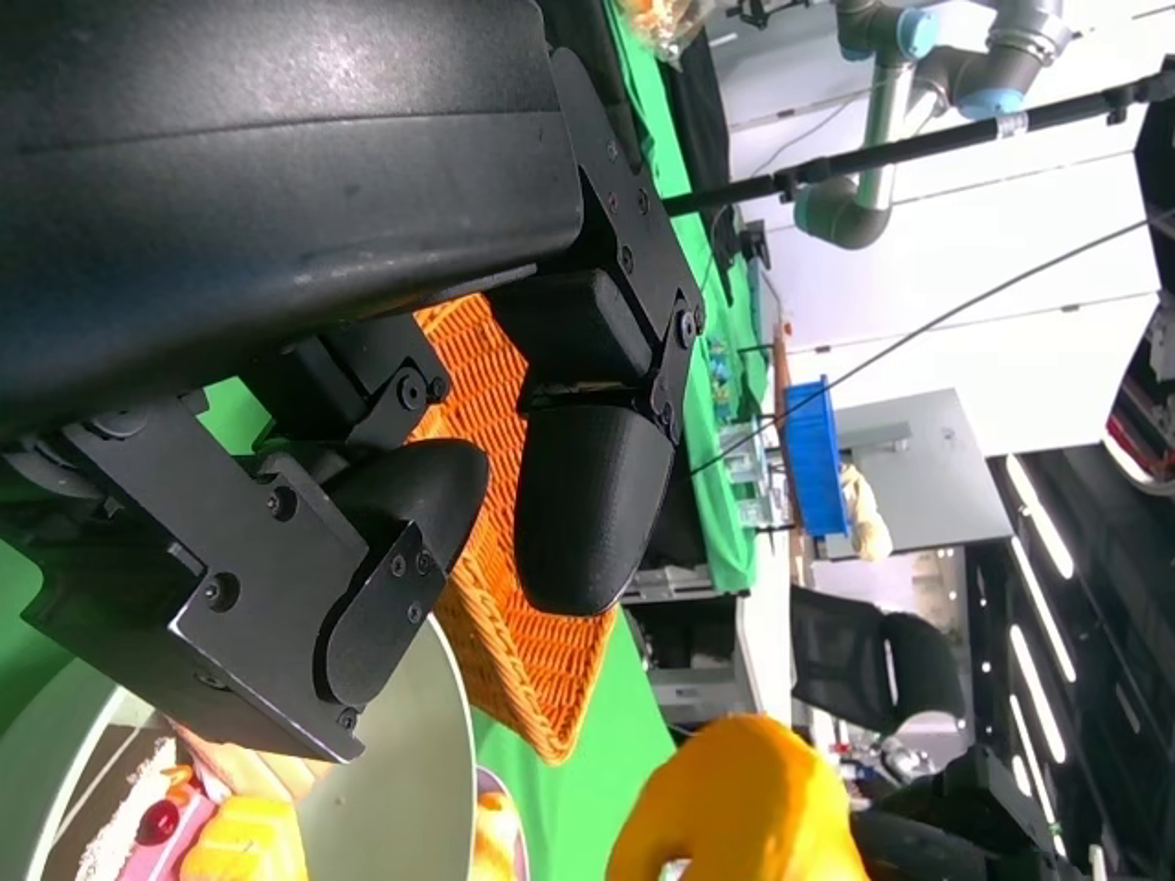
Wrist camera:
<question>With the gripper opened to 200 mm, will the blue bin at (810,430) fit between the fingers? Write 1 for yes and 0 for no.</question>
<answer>1</answer>
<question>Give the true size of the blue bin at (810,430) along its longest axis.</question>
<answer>about 26.2 cm</answer>
